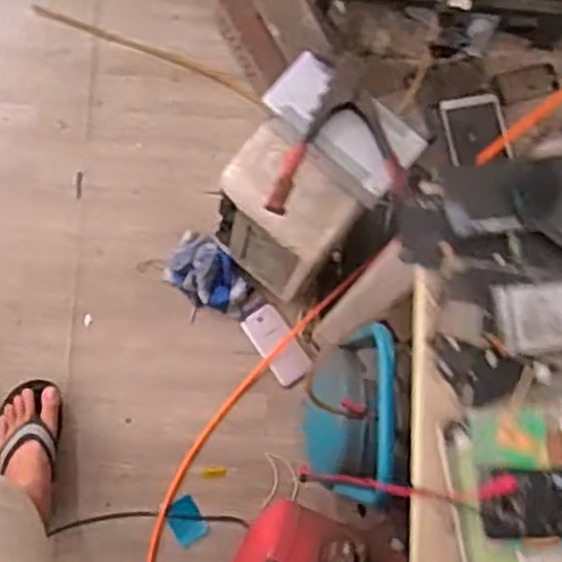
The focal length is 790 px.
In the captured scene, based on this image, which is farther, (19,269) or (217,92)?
(217,92)

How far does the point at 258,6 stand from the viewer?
1.462 m

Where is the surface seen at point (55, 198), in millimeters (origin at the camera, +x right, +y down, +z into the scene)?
(-412, -150, 1462)

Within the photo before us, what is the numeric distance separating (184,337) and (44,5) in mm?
687

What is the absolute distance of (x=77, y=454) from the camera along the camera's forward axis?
4.545 ft

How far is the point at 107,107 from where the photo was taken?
152.5 centimetres

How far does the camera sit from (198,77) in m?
1.597

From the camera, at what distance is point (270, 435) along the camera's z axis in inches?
55.73

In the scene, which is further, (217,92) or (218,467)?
(217,92)

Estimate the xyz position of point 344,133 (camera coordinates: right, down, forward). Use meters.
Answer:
(0.089, -0.204, 1.127)

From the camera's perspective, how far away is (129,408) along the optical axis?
140.8 centimetres

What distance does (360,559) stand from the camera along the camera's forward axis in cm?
108.2

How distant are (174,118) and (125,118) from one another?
0.094 metres

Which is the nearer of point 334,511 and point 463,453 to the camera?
point 463,453

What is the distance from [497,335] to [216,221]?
2.679 feet

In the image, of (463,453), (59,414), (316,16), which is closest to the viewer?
(463,453)

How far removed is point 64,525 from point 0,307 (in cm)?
40.4

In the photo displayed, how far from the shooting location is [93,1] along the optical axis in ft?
5.105

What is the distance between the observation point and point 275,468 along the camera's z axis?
1401 millimetres

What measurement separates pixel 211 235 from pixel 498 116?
0.628m

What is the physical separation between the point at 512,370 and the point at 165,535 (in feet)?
2.806

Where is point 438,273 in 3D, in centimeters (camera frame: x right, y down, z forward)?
(14.4, -0.7, 72.8)

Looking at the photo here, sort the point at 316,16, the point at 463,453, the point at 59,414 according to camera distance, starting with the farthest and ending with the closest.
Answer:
the point at 316,16, the point at 59,414, the point at 463,453
